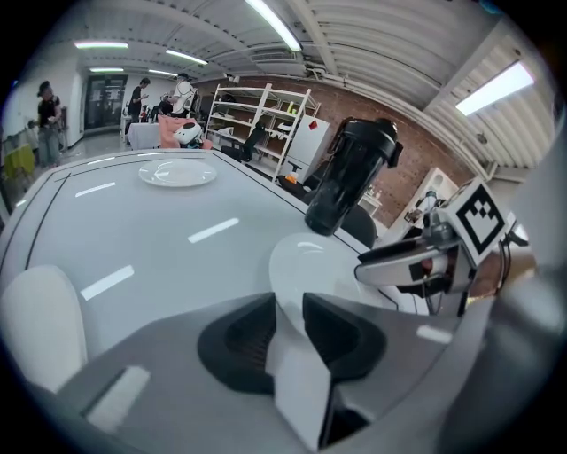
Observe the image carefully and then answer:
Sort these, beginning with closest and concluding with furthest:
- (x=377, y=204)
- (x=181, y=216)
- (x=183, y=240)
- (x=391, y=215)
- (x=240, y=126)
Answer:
(x=183, y=240), (x=181, y=216), (x=377, y=204), (x=391, y=215), (x=240, y=126)

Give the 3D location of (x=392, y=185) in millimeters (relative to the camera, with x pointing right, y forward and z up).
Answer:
(2073, 2217, 816)

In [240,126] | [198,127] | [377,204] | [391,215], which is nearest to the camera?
[198,127]

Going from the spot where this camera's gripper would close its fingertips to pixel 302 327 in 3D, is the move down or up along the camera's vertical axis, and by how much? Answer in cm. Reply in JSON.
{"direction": "down", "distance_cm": 3.5}

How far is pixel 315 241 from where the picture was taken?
0.209 metres

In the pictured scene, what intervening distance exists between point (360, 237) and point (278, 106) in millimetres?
3613

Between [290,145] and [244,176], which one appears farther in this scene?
[290,145]

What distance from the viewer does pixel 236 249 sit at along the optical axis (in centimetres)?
14.2

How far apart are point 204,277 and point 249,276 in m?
0.042

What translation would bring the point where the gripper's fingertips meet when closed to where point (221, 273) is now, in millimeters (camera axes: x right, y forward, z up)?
(-70, 3, 10)

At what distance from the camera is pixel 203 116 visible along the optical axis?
11.349 feet

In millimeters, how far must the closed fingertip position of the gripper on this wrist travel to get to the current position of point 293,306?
22

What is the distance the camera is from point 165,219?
0.127m

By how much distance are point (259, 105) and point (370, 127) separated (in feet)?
10.772

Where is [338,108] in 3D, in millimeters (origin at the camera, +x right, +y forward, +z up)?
(1048, 2131, 2444)

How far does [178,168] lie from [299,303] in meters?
0.337

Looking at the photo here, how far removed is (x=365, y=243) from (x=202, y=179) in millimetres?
629

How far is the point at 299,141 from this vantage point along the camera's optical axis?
2.211 m

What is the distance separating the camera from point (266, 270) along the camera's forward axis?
136 millimetres

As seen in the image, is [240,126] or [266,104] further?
[240,126]

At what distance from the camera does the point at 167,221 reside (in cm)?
12.7

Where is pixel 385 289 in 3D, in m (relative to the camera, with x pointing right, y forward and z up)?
(0.161, 0.180, -0.104)

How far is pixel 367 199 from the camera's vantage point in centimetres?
207.6

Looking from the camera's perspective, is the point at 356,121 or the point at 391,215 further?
the point at 391,215

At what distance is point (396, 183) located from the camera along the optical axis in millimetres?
2156

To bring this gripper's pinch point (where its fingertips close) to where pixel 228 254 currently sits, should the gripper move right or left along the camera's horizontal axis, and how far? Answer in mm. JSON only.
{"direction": "left", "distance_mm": 71}

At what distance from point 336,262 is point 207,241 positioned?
0.173 metres
